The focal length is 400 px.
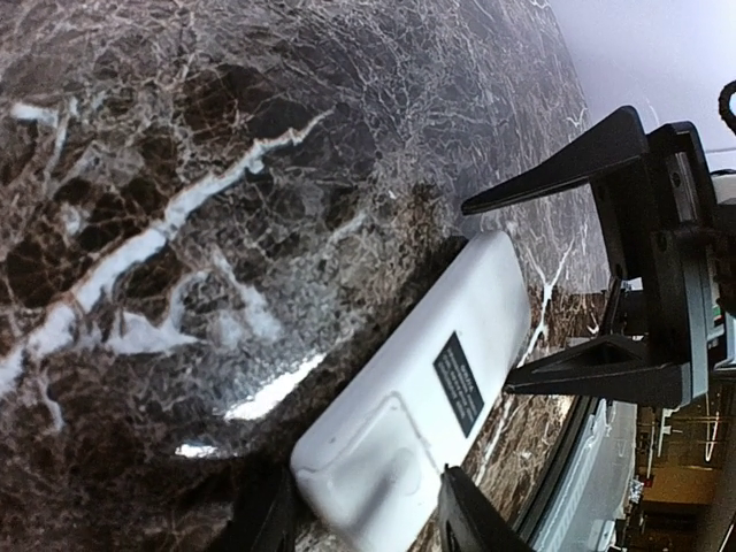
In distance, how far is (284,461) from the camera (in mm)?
97

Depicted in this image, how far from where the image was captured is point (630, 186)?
147 millimetres

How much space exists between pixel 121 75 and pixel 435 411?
12.6 centimetres

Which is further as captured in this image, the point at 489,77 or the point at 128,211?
the point at 489,77

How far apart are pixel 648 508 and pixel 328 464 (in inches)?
203.47

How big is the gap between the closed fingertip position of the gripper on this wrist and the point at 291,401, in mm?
30

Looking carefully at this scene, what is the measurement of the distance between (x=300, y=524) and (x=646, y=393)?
0.134 metres

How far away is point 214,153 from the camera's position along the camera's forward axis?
0.090 meters

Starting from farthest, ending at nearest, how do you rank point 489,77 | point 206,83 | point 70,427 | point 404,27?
point 489,77, point 404,27, point 206,83, point 70,427

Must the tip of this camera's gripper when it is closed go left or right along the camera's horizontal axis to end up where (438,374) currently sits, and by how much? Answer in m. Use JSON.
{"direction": "right", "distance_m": 0.022}

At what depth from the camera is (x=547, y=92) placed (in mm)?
320

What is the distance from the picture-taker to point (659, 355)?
128 millimetres

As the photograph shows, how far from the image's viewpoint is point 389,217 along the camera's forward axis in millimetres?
134

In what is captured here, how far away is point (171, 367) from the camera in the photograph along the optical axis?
0.079 metres

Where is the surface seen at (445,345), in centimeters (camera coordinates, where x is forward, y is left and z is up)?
(12.1, -2.7, -2.1)

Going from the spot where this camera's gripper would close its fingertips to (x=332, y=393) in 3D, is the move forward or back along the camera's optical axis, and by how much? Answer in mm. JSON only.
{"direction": "forward", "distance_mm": 18}

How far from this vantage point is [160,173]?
8.0 centimetres

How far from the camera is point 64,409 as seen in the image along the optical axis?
2.40 inches

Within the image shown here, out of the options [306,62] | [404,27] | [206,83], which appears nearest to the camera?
[206,83]

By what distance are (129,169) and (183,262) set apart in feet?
0.081

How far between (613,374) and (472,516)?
0.099 m

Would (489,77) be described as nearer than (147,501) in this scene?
No

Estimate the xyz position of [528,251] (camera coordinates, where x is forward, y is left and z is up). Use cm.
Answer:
(22.6, -10.4, 1.6)

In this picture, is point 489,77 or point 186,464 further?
point 489,77

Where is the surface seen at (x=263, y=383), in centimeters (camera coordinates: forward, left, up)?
(9.5, 2.4, -2.7)

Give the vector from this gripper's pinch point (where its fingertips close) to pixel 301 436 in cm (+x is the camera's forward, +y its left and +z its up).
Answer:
(0.4, 1.7, 1.3)

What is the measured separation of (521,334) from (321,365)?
10.1 cm
